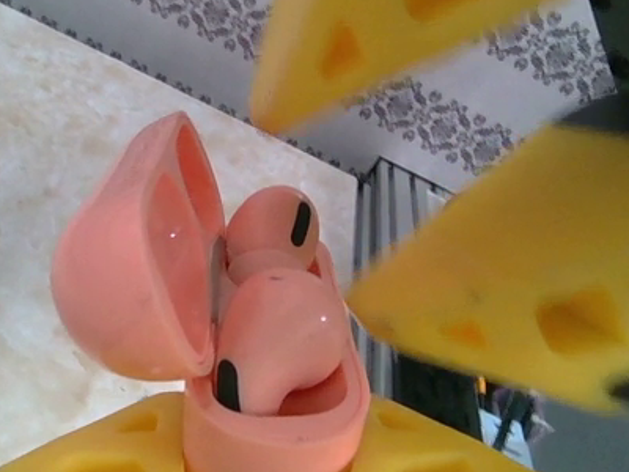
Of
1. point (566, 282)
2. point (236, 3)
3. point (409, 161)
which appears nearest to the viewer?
point (566, 282)

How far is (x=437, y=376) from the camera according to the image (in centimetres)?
49.5

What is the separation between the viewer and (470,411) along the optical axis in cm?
48.5

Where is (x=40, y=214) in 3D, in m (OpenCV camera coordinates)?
(-0.197, -0.015, 0.429)

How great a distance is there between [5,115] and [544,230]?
501 millimetres

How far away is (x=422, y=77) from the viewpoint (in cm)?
70.3

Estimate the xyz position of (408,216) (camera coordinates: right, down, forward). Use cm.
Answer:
(10.1, -2.2, 68.8)

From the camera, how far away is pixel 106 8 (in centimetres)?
68.5

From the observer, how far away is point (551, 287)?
8.7 centimetres

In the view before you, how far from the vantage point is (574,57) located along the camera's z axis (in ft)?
2.230

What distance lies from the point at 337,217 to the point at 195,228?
0.539 metres

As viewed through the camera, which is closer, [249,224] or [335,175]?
[249,224]

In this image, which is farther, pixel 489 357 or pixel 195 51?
pixel 195 51

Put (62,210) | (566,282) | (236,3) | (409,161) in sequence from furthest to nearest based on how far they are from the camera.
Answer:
(409,161), (236,3), (62,210), (566,282)

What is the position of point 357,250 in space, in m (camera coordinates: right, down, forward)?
(0.040, 0.014, 0.602)

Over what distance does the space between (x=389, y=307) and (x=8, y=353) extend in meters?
0.314

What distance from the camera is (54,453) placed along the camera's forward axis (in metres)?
0.069

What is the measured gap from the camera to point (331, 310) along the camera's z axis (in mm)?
73

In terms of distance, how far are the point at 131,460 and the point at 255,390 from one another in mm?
16

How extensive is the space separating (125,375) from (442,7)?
0.179 ft

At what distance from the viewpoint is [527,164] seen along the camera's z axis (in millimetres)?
113

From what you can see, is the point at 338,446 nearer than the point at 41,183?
Yes

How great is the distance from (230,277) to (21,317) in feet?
1.054
